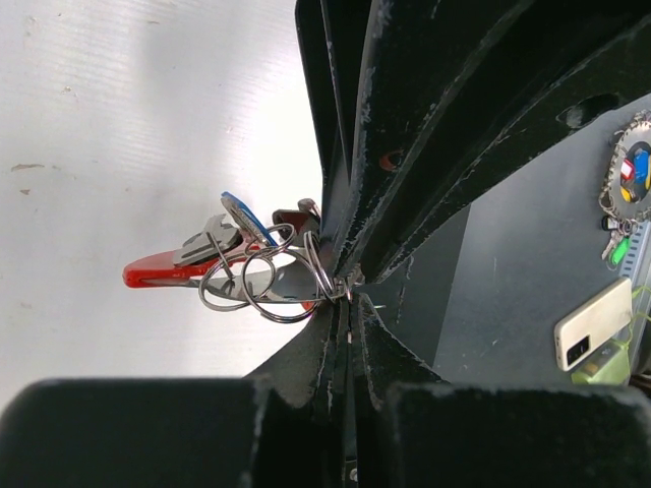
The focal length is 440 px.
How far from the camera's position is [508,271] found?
52.4 centimetres

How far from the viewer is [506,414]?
0.03m

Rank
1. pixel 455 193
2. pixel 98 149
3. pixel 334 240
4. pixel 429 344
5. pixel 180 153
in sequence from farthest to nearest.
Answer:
pixel 429 344
pixel 180 153
pixel 98 149
pixel 334 240
pixel 455 193

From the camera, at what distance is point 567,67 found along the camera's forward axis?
6.8 centimetres

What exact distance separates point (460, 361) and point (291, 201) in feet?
0.96

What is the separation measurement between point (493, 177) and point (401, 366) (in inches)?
1.80

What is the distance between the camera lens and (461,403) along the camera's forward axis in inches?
1.25

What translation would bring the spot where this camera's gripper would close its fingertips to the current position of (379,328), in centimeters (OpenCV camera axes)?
(0.5, 0.1, -4.1)

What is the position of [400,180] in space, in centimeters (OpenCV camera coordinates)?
(1.6, -1.4, 9.6)

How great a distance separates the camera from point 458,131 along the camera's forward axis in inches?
3.46

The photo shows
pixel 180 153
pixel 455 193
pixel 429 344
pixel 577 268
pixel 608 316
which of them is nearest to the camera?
pixel 455 193

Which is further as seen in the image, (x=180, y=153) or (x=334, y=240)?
(x=180, y=153)

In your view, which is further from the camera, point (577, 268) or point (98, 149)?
point (577, 268)

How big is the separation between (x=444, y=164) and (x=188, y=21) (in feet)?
0.96

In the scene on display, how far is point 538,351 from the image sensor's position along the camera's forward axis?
0.58 m

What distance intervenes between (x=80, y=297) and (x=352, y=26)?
0.30 meters

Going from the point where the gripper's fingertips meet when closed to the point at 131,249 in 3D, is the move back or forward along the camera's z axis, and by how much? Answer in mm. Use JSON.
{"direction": "forward", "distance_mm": 185}

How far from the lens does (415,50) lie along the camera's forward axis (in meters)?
0.07

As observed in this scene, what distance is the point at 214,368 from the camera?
382 millimetres

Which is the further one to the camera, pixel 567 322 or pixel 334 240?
pixel 567 322

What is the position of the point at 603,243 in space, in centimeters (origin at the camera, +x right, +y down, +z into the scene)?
(39.7, -0.1, 60.1)

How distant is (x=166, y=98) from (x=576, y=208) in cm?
50.6

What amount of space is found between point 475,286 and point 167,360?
13.22 inches

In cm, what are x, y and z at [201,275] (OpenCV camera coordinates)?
(-4.2, 1.1, 15.3)

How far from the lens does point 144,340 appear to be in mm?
352

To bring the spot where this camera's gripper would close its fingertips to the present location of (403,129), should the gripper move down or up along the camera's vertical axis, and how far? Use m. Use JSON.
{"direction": "up", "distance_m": 0.041}

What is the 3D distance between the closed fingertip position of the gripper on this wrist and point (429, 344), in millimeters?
364
